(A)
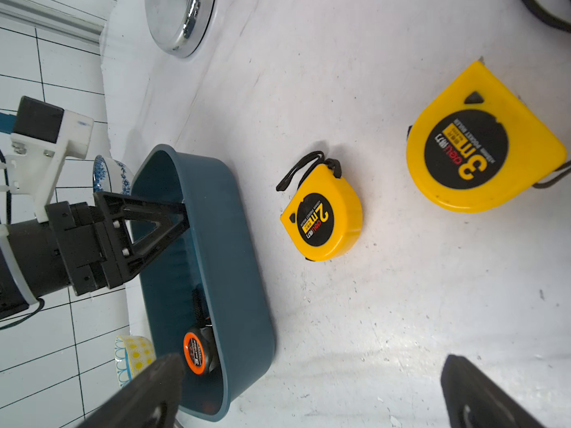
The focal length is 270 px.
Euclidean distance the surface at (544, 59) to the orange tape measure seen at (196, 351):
14.6 inches
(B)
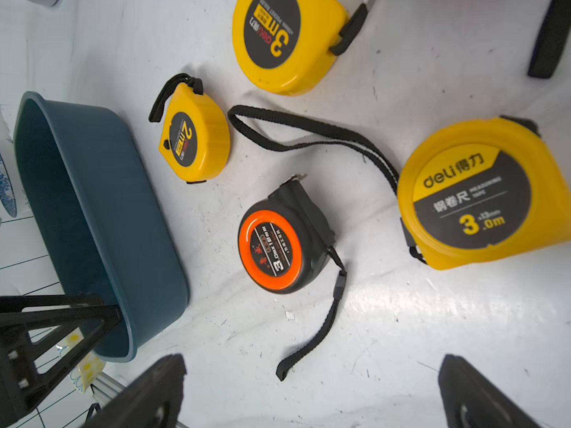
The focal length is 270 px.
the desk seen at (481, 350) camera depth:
5.2 inches
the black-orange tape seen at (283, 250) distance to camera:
6.1 inches
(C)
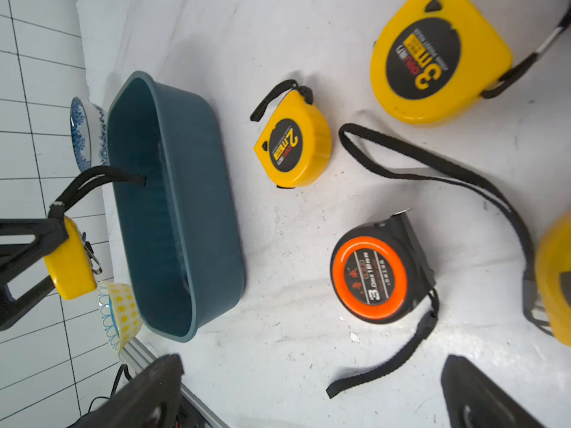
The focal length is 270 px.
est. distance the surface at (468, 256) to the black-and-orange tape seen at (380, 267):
2.0 inches
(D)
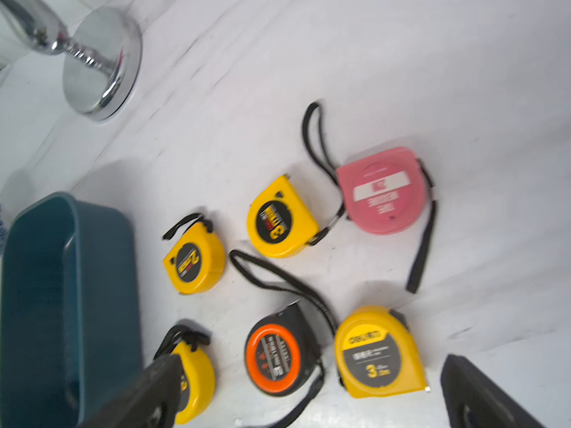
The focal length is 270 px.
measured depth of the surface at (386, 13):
9.1 inches
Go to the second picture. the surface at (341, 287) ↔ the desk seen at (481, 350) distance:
3.1 inches
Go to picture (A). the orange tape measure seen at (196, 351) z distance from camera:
12.7 inches
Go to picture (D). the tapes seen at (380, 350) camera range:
7.0 inches
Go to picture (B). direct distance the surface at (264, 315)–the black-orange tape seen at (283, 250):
3.9 inches
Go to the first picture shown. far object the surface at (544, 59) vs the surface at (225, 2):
The surface at (225, 2)
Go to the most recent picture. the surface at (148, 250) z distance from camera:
13.4 inches
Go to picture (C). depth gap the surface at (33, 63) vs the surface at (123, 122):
10.1 inches
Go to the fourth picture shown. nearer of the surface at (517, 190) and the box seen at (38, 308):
The surface at (517, 190)
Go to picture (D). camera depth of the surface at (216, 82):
12.6 inches
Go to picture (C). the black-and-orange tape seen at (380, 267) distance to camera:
5.8 inches
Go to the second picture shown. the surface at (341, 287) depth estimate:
6.5 inches
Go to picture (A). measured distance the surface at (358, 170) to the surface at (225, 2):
9.2 inches
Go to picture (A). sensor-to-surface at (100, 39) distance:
25.5 inches
